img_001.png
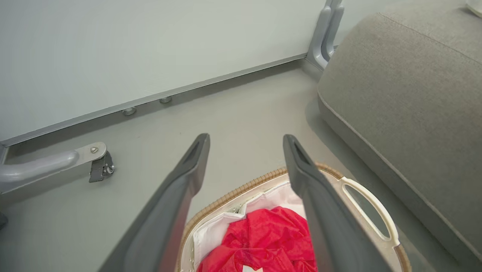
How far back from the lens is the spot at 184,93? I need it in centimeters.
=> 62.5 centimeters
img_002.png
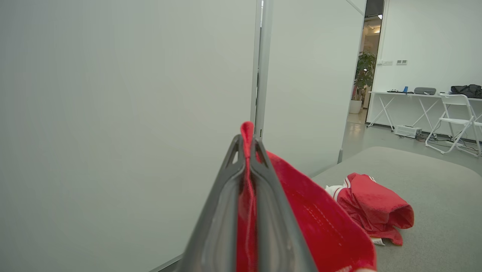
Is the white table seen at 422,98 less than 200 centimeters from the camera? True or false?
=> False
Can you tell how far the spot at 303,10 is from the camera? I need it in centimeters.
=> 83.6 centimeters
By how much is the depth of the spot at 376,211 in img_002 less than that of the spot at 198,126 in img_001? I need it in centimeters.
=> 15.7 centimeters
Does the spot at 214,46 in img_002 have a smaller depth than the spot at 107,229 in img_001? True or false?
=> False
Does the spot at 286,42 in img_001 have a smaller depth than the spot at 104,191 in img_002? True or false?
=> False
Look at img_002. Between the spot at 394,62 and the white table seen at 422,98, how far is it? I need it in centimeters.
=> 81.1 centimeters
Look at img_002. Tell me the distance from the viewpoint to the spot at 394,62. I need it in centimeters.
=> 334.9 centimeters
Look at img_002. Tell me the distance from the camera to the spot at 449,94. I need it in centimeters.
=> 251.3 centimeters
